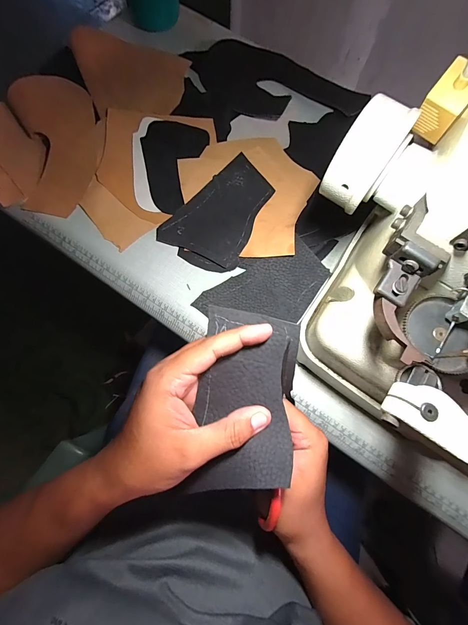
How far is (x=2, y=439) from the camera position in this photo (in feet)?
1.876

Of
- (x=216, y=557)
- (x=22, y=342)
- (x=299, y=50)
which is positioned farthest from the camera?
(x=299, y=50)

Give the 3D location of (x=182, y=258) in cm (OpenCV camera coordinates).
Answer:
(-7.1, -7.4, 41.5)

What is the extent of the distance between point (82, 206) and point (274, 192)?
0.272m

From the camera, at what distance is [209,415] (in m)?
0.258

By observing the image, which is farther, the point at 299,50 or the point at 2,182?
the point at 299,50

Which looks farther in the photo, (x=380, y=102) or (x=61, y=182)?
(x=61, y=182)

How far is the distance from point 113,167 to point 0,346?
0.377 meters

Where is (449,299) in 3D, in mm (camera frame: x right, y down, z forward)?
(156, -10, 216)

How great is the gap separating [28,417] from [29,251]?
337 millimetres

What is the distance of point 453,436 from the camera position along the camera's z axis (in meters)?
0.164

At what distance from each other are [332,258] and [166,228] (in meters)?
0.235

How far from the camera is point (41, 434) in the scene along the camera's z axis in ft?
2.084

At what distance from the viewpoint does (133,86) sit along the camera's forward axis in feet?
1.503

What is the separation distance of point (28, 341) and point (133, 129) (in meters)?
0.434

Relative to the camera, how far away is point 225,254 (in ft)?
1.332

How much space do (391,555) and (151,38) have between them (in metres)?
1.524

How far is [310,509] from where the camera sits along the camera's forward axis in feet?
0.876

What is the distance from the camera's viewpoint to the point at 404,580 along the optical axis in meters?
0.940

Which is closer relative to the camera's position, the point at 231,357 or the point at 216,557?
the point at 231,357

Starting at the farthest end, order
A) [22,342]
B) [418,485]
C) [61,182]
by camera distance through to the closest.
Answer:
[22,342], [61,182], [418,485]

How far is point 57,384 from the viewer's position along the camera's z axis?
0.654 meters

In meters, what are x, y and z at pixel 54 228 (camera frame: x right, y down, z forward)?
(-0.257, -0.120, 0.428)
